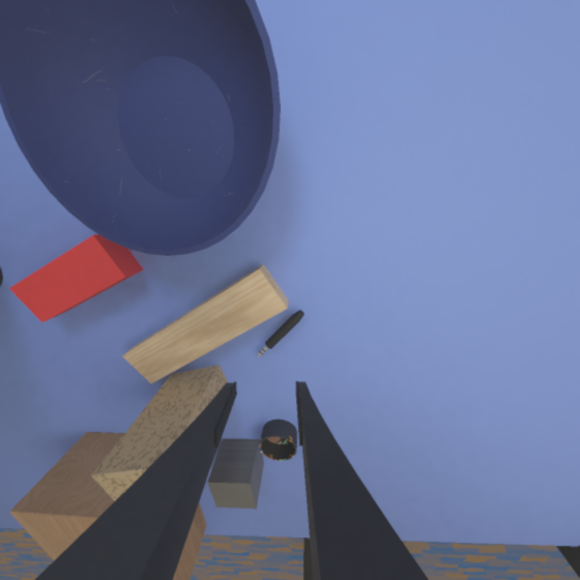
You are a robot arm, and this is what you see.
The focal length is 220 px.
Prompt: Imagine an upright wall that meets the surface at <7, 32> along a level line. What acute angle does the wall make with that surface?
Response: about 22°

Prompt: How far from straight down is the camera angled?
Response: about 22°

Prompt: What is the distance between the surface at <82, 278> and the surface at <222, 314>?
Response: about 9.6 cm

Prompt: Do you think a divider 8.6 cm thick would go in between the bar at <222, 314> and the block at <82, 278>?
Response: no

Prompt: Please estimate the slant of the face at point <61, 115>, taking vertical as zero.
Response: about 40°

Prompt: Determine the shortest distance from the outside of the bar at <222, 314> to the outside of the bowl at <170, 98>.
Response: about 3.3 cm

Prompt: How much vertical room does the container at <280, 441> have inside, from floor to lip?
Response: about 1.4 cm

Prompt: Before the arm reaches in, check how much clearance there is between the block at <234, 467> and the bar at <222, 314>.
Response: about 9.6 cm

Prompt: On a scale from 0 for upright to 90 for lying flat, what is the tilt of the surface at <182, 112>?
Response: about 90°

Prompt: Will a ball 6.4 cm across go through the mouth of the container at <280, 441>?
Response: no

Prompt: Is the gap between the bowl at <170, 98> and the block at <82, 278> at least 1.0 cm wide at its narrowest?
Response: yes

